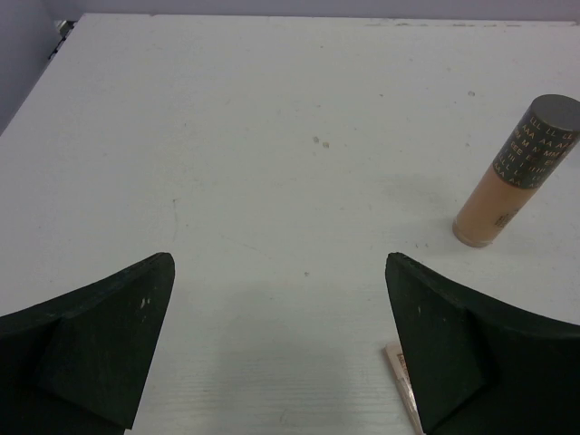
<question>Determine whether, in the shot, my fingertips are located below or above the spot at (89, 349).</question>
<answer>above</answer>
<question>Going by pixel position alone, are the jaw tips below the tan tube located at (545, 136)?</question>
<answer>yes</answer>
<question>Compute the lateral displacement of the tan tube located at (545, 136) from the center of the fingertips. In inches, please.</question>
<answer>5.3 in to the right</answer>
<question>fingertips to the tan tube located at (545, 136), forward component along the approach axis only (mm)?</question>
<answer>66 mm</answer>
